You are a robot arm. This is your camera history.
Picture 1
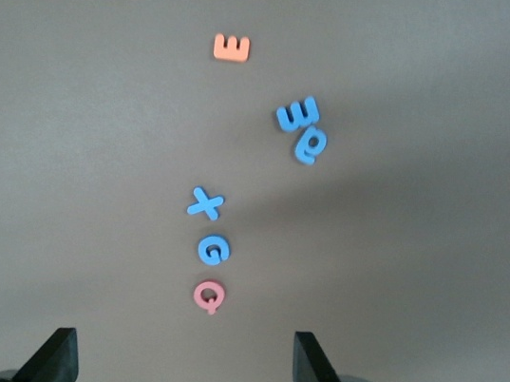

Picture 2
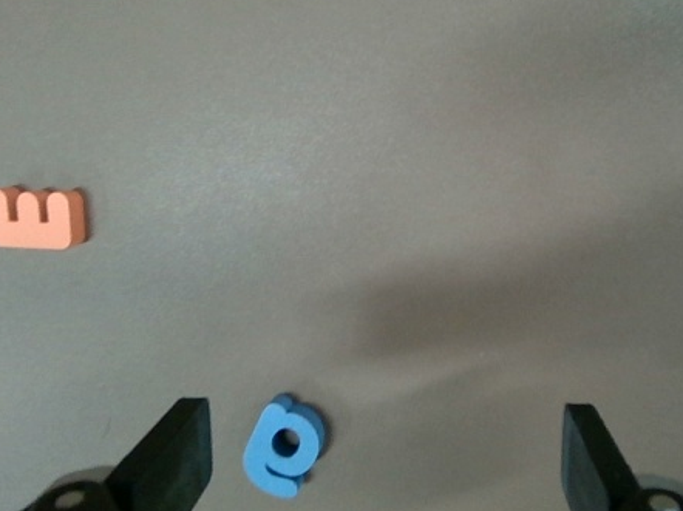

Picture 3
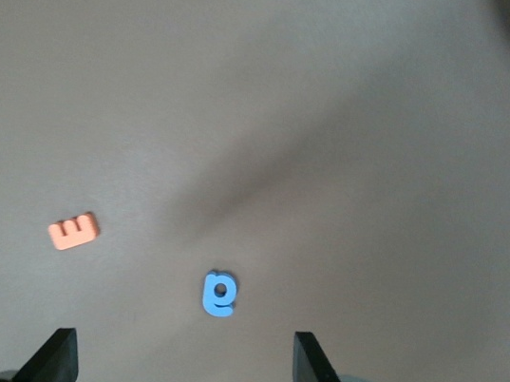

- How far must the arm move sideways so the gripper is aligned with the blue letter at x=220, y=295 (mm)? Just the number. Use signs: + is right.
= 19
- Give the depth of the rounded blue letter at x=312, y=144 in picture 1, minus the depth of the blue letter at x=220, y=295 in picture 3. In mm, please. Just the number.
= 81
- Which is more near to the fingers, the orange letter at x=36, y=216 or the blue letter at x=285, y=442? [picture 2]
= blue letter
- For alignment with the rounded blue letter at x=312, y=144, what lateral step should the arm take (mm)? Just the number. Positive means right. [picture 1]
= 112
